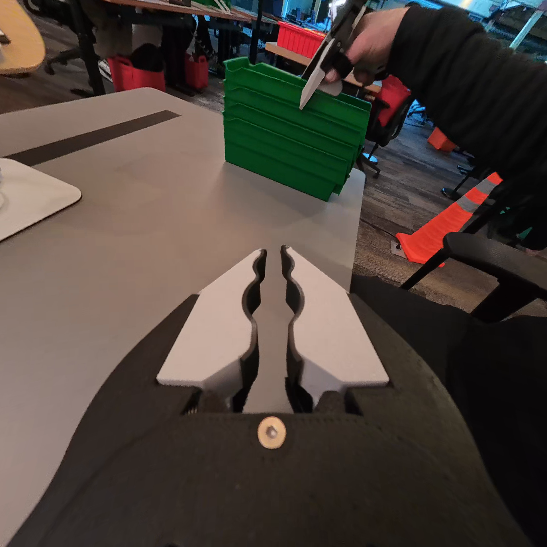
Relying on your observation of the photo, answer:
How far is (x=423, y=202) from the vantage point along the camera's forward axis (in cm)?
242.0

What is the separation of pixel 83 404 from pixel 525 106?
0.615 m

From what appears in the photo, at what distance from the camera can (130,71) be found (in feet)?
6.877

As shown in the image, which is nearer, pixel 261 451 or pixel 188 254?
pixel 261 451

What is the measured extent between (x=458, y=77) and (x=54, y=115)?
76.5 centimetres

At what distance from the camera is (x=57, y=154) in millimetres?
424

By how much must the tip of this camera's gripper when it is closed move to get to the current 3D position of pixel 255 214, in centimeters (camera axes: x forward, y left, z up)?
(29.8, 3.6, 10.1)

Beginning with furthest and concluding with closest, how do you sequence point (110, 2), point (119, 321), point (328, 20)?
1. point (328, 20)
2. point (110, 2)
3. point (119, 321)

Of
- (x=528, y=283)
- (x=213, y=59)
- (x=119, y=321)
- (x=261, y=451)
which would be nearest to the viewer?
(x=261, y=451)

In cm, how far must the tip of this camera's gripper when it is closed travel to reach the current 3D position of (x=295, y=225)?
31.9

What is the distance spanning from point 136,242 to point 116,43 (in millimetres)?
3082

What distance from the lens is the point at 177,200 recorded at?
42.1cm

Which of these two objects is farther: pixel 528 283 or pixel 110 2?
pixel 110 2

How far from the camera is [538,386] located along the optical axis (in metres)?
0.224

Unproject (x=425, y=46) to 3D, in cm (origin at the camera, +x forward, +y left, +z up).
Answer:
(32.7, -21.7, 32.4)

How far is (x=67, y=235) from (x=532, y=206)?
119.92 inches

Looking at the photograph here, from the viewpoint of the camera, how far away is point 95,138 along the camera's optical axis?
1.597 ft

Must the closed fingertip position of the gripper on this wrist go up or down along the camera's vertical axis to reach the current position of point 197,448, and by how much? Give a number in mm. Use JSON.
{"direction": "down", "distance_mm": 51}

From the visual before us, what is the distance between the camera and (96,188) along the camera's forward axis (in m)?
0.391

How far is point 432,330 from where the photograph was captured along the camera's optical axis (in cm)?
36.8

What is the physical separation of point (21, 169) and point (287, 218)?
44.9 cm

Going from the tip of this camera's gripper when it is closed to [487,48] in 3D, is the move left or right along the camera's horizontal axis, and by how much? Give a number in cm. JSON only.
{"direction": "right", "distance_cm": 28.3}

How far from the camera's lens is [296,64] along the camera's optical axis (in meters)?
1.474

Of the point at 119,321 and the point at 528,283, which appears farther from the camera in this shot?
the point at 528,283

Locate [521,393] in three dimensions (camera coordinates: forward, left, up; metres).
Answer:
(0.233, -0.252, -0.122)

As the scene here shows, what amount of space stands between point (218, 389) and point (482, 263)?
46.9 cm

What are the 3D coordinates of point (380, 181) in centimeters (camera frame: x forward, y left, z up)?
(248.9, -116.3, 99.3)
